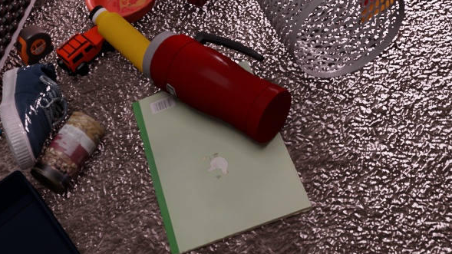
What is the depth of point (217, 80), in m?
0.91
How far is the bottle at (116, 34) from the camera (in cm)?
106.8
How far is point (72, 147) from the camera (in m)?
0.95
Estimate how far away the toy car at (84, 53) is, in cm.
110.9
